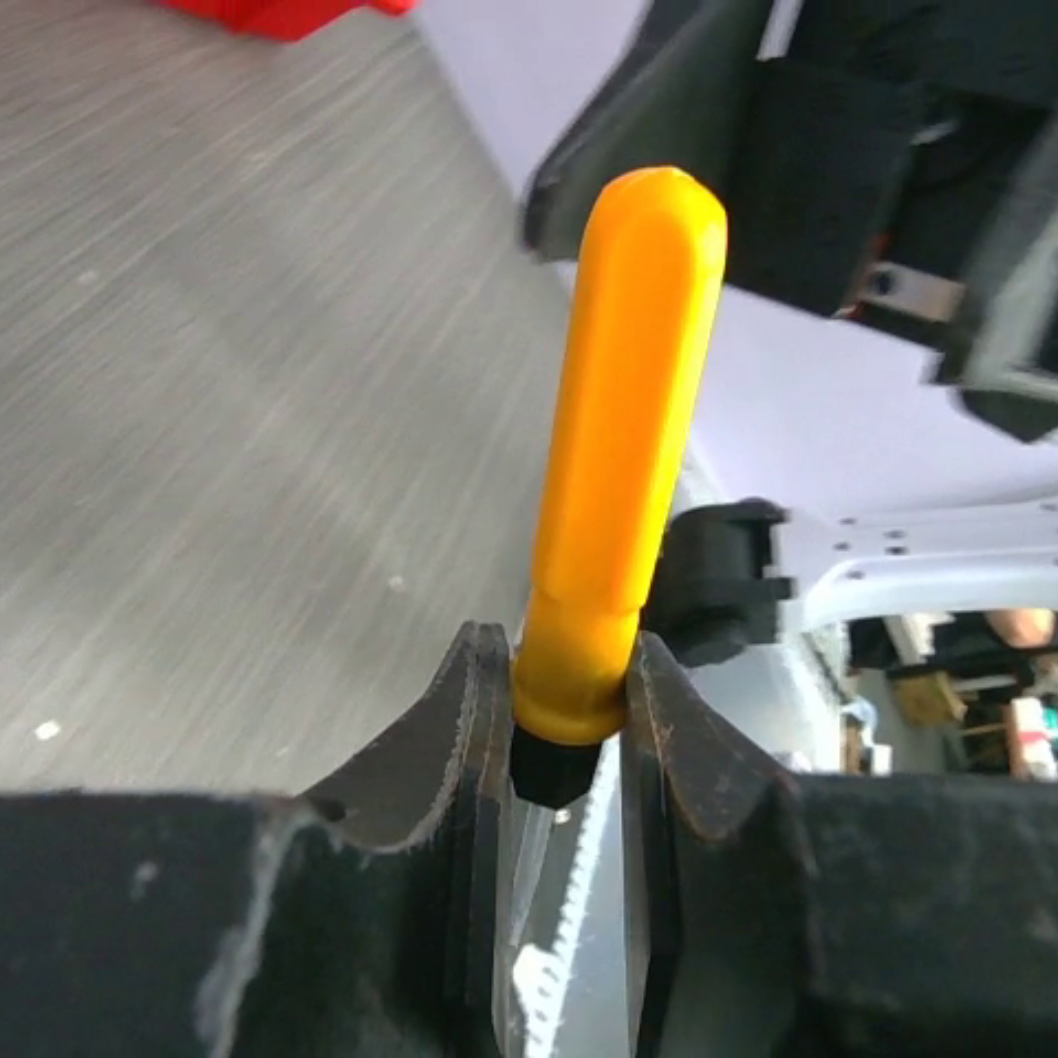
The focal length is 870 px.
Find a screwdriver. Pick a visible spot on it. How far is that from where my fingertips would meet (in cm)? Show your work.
Where the fingertips would meet: at (566, 640), depth ~ 14.9 cm
Screwdriver: at (651, 274), depth ~ 9.1 cm
Forward = object depth - fingertip depth = 9.1 - 14.9 = -5.8 cm
Right of the fingertips ~ 1.0 cm
Down from the fingertips ~ -4.5 cm
Straight-line distance = sqrt(forward**2 + right**2 + down**2) = sqrt((-5.8)**2 + 1.0**2 + (-4.5)**2) = 7.4 cm
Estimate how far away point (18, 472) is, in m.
0.29
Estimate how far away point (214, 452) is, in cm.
36.6
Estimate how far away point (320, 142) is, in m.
0.48
